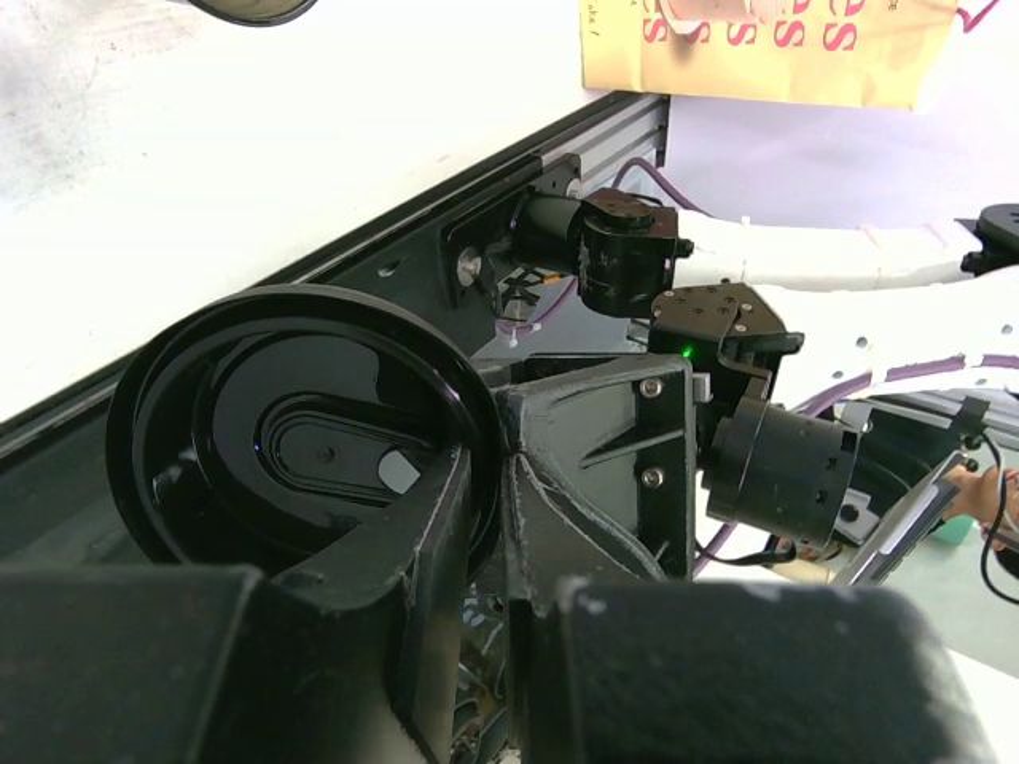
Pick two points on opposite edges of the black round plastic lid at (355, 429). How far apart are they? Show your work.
True size ~ 9.0 cm
Edges: (107, 429), (499, 429)
Size in the image = 499 - 107 = 392 px
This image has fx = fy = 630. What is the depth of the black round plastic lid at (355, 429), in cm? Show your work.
Depth = focal length * true size / size in the image = 630 * 9.0 / 392 = 14.5 cm
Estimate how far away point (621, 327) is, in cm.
79.8
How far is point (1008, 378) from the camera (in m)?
0.359
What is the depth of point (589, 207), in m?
0.459
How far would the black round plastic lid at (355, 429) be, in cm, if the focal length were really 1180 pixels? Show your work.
Depth = focal length * true size / size in the image = 1180 * 9.0 / 392 = 27.1 cm
